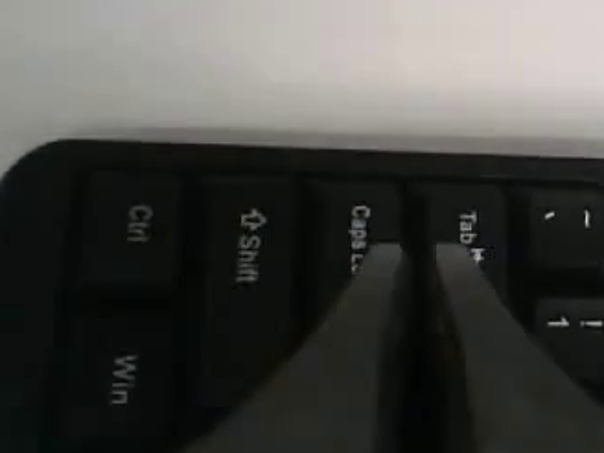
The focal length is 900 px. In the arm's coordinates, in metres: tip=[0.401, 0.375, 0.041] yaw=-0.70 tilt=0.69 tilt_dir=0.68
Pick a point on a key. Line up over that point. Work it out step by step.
Key: at (249, 325)
Spot straight below the gripper: (363, 371)
Offset right in the picture: about -0.021 m
Offset up in the picture: about 0.006 m
Picture right, in the arm's axes = (cos(yaw), sin(yaw)) = (cos(-0.70), sin(-0.70)) = (0.765, -0.644)
Picture up, in the arm's axes = (-sin(yaw), cos(yaw)) = (0.644, 0.765)
Move = offset right * picture right + offset up * picture up = -0.021 * (0.765, -0.644) + 0.006 * (0.644, 0.765) = (-0.012, 0.018) m
New position = tip + move = (0.401, 0.375) + (-0.012, 0.018) = (0.389, 0.393) m
Length of the move = sqrt((-0.012)^2 + 0.018^2) = 0.022 m
Already lined up (within 0.02 m)? 0.022 >= 0.02, so no
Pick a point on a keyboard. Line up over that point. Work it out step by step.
Keyboard: at (151, 278)
Spot straight below the gripper: (363, 371)
Offset right in the picture: about -0.037 m
Offset up in the picture: about 0.013 m
Picture right, in the arm's axes = (cos(yaw), sin(yaw)) = (cos(-0.70), sin(-0.70)) = (0.765, -0.644)
Picture up, in the arm's axes = (-sin(yaw), cos(yaw)) = (0.644, 0.765)
Move = offset right * picture right + offset up * picture up = -0.037 * (0.765, -0.644) + 0.013 * (0.644, 0.765) = (-0.020, 0.034) m
New position = tip + move = (0.401, 0.375) + (-0.020, 0.034) = (0.381, 0.409) m
Length of the move = sqrt((-0.020)^2 + 0.034^2) = 0.039 m
Already lined up (within 0.02 m)? 0.039 >= 0.02, so no
